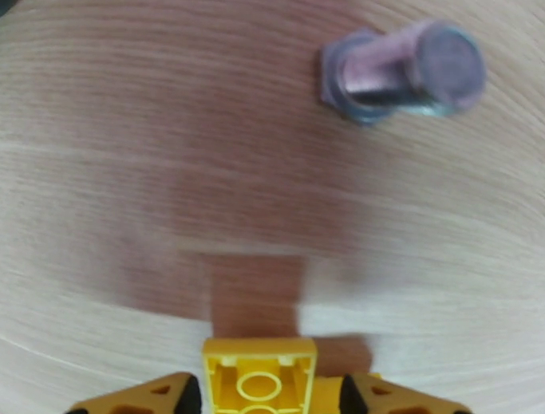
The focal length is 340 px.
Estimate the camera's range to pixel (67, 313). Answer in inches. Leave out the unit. 4.0
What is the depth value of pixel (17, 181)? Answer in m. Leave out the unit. 0.087
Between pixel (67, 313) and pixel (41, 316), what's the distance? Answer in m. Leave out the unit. 0.015
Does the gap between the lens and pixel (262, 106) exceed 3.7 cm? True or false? true
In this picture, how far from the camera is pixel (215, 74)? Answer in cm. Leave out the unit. 8.4
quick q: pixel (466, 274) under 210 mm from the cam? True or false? true
